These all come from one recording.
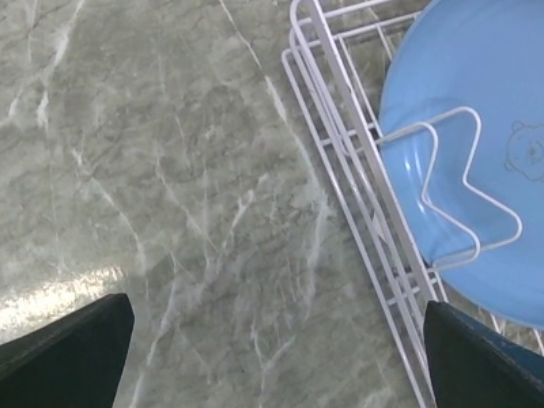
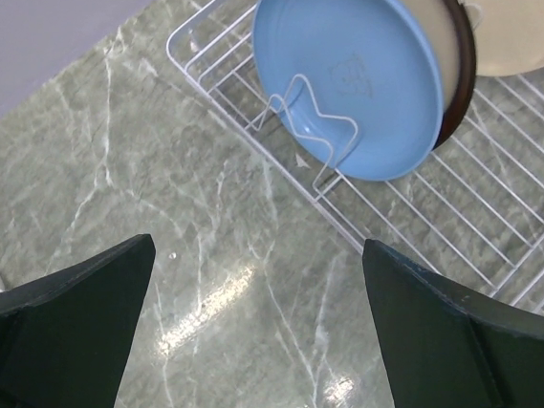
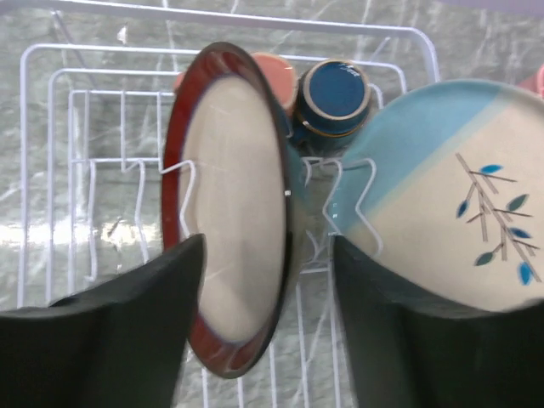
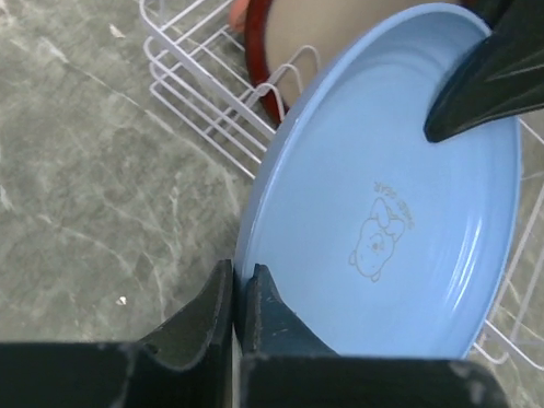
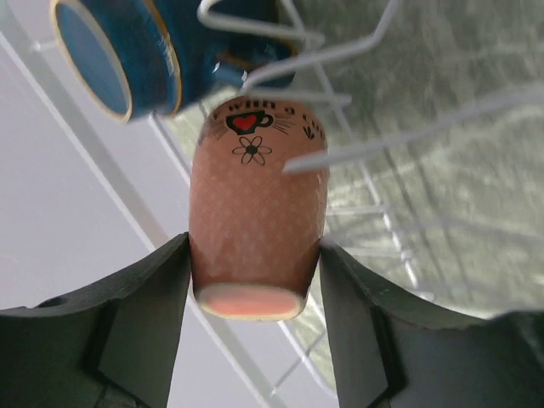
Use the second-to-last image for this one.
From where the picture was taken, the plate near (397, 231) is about 8.7 inches away.
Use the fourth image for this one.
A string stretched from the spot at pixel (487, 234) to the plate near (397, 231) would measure 2.5 inches.
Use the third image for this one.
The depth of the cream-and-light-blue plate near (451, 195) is 9.1 inches.
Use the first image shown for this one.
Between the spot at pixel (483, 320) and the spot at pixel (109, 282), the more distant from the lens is the spot at pixel (483, 320).
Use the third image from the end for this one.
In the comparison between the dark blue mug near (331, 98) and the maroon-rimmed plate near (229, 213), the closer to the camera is the maroon-rimmed plate.
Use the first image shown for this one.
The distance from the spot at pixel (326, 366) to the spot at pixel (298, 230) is 3.6 inches.
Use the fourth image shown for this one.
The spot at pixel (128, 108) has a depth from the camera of 15.3 inches.
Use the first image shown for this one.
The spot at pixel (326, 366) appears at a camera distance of 13.5 inches.
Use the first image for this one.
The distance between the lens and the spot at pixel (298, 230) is 13.9 inches.
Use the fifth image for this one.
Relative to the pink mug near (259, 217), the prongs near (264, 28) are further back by 1.2 inches.
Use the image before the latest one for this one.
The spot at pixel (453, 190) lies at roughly 9.3 inches from the camera.
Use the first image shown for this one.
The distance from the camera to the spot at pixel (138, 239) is 12.8 inches.
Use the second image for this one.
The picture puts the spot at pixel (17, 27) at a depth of 15.5 inches.
